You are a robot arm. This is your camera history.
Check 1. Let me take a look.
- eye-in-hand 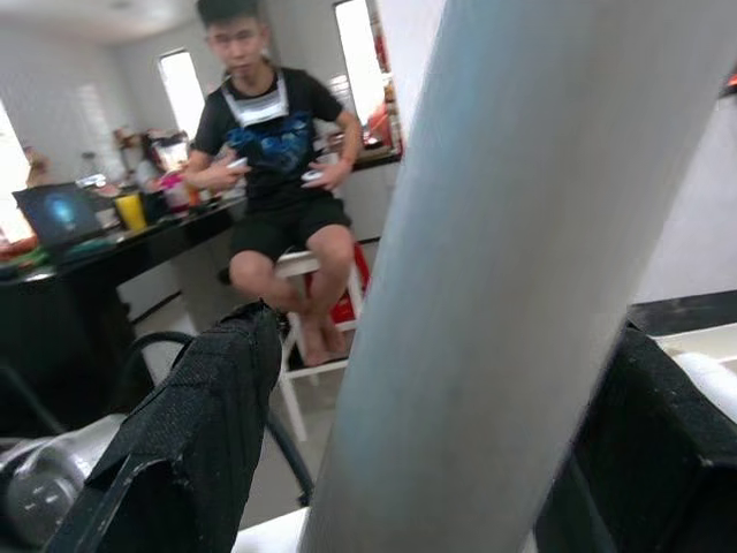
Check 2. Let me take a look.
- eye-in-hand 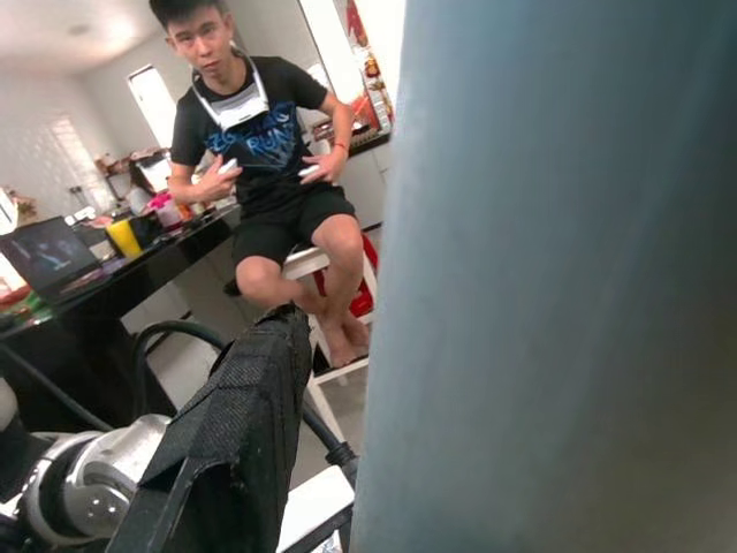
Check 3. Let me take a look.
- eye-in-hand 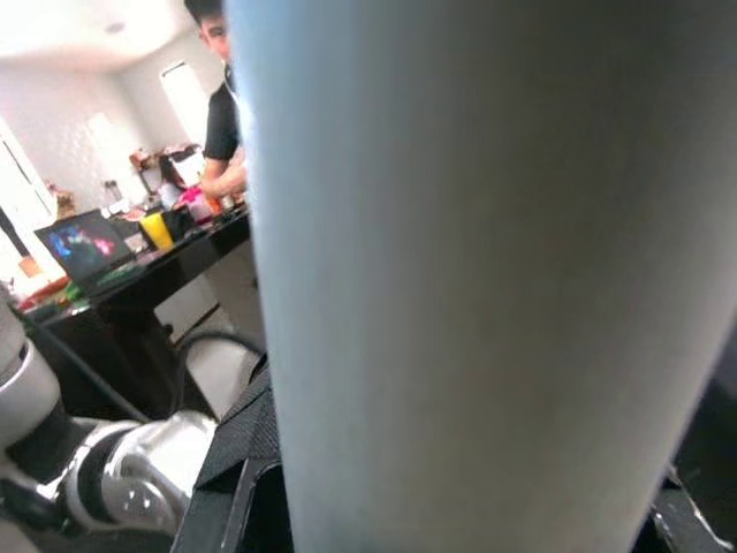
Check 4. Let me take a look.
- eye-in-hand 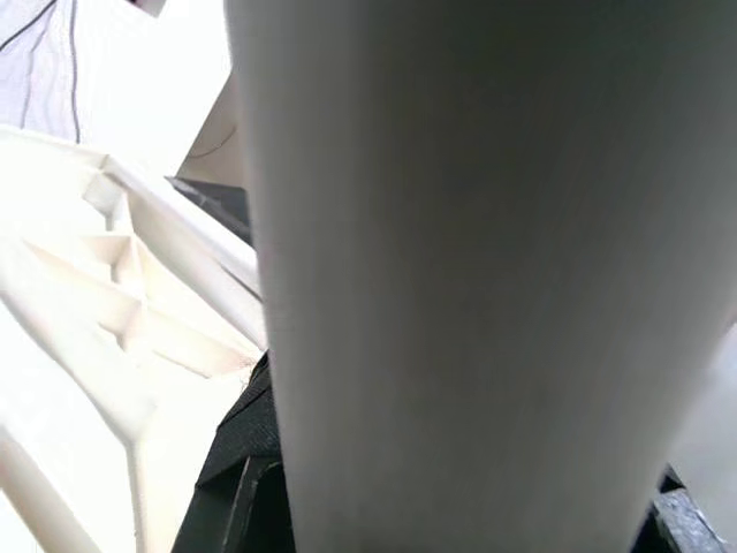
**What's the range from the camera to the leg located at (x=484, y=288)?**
4.9cm

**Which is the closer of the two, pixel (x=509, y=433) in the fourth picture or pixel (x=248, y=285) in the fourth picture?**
pixel (x=509, y=433) in the fourth picture

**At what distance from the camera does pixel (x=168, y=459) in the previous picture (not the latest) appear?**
26.3cm

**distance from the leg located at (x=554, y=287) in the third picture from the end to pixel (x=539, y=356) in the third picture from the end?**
0.8cm

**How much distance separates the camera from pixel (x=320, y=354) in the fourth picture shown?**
5.6cm

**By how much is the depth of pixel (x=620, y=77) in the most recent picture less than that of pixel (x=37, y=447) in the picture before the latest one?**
24.3cm

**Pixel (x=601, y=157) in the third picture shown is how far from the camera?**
4.6cm

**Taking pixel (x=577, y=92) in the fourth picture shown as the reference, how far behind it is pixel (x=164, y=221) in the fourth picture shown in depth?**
34.1cm

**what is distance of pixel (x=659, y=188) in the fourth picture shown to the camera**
4.7cm

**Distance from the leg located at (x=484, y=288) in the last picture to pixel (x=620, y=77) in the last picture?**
2.4cm

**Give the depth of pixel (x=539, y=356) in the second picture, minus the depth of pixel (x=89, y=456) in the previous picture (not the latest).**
-22.9cm

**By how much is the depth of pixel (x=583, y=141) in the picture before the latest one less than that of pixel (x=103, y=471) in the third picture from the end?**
24.4cm

